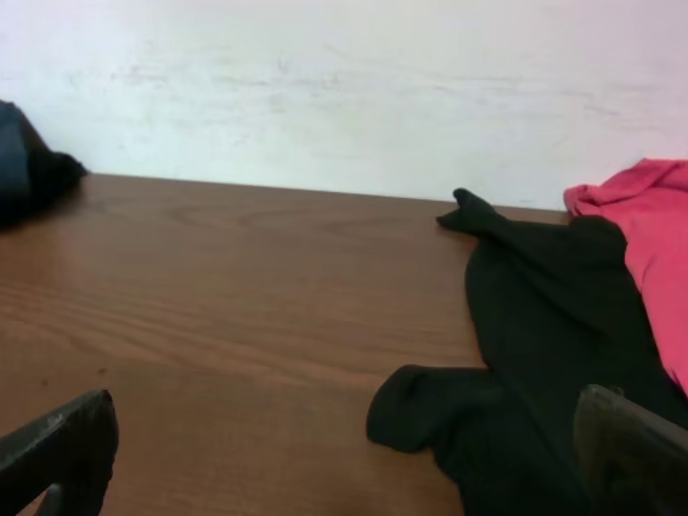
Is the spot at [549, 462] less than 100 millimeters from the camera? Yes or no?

No

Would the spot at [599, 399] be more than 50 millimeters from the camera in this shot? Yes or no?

Yes

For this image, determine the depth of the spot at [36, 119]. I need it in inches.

26.5

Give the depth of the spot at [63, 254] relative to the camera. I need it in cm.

48.9

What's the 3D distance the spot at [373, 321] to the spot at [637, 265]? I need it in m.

0.255

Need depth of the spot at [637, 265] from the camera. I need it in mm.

432

